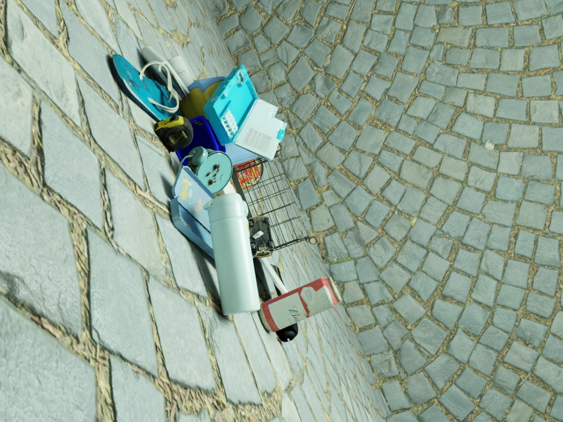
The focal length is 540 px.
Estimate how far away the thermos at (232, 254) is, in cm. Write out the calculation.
Edges: (223, 194), (243, 312)
Real span across the line of sight ≈ 20.8 cm
Span in the image = sqrt((243 - 223)^2 + (312 - 194)^2) = 120 px
Distance = focal length * real span / span in the image = 540 * 20.8 / 120 = 93.6 cm
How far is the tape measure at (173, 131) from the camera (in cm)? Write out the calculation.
Edges: (159, 138), (192, 125)
Real span across the line of sight ≈ 6.8 cm
Span in the image = sqrt((192 - 159)^2 + (138 - 125)^2) = 35 px
Distance = focal length * real span / span in the image = 540 * 6.8 / 35 = 104.9 cm
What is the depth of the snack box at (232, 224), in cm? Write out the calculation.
Edges: (227, 185), (238, 261)
Real span across the line of sight ≈ 16.5 cm
Span in the image = sqrt((238 - 227)^2 + (261 - 185)^2) = 77 px
Distance = focal length * real span / span in the image = 540 * 16.5 / 77 = 115.7 cm
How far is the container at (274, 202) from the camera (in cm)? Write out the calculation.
Edges: (259, 158), (284, 248)
Real span across the line of sight ≈ 21.9 cm
Span in the image = sqrt((284 - 259)^2 + (248 - 158)^2) = 93 px
Distance = focal length * real span / span in the image = 540 * 21.9 / 93 = 127.2 cm
